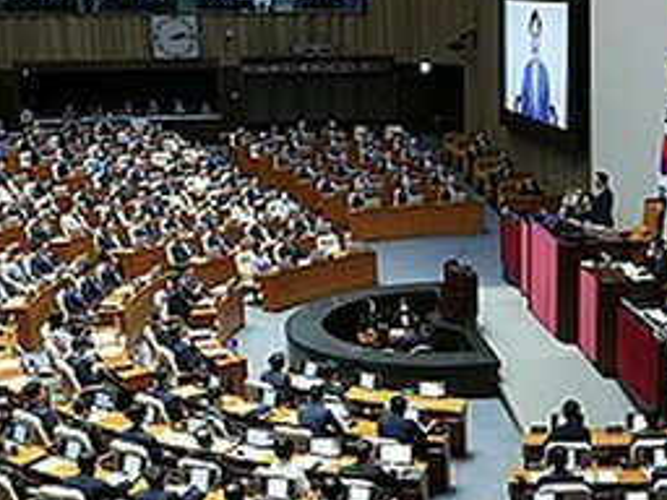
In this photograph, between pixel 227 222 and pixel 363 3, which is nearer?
pixel 227 222

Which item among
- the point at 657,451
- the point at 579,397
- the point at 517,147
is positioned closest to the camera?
the point at 657,451

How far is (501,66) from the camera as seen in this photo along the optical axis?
3235 centimetres

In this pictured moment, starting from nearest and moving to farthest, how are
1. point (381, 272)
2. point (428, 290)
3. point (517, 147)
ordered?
point (428, 290), point (381, 272), point (517, 147)

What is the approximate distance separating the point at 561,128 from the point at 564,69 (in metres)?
1.20

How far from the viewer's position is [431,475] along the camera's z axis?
13.8 meters

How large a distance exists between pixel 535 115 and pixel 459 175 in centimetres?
533

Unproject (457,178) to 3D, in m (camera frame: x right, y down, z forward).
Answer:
(2.99, -1.73, 31.96)

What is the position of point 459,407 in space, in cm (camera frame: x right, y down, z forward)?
(143, 178, 1490)

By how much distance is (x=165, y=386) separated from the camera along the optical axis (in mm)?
16127

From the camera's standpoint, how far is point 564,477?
462 inches

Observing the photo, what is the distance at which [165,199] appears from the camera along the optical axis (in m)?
26.1

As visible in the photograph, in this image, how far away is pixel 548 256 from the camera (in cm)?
1913

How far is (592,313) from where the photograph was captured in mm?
17269

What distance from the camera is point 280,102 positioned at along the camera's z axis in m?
38.7

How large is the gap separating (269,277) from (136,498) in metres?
10.4

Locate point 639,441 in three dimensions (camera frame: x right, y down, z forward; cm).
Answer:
(303, 190, 1285)

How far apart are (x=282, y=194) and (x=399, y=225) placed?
2.92m

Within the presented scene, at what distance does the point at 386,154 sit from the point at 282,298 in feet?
34.9

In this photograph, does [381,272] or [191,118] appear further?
[191,118]

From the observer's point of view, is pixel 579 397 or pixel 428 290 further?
pixel 428 290

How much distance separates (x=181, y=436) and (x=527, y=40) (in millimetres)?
18135

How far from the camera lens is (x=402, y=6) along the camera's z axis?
3895cm
